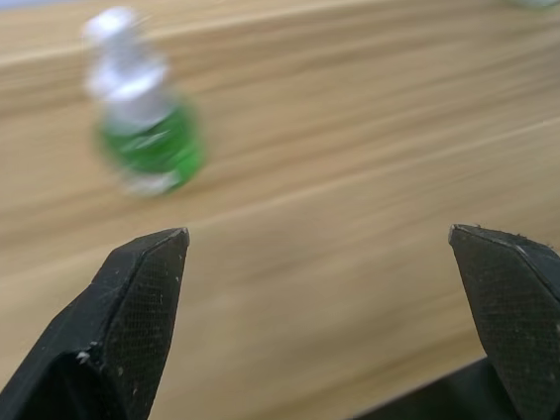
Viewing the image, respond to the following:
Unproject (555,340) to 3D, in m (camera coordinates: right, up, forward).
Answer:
(0.046, -0.022, 0.064)

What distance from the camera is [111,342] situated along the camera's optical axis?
0.063 meters

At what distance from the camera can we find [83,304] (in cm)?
6.7

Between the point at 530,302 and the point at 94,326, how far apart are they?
0.246 feet

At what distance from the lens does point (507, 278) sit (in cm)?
7.8

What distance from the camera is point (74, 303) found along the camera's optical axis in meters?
0.068

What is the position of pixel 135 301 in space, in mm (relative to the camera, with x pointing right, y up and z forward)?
(-26, -16, 71)

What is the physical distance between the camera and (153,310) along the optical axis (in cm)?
7.8

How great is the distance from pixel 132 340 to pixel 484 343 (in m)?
0.074

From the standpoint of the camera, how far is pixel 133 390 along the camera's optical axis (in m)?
0.069

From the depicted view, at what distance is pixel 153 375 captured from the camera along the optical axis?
0.077 metres

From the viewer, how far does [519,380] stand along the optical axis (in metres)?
0.073

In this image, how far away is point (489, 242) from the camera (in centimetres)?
8.6

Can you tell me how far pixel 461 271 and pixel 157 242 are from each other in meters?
0.076

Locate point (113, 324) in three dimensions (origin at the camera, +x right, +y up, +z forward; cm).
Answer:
(-2.7, -1.8, 6.4)
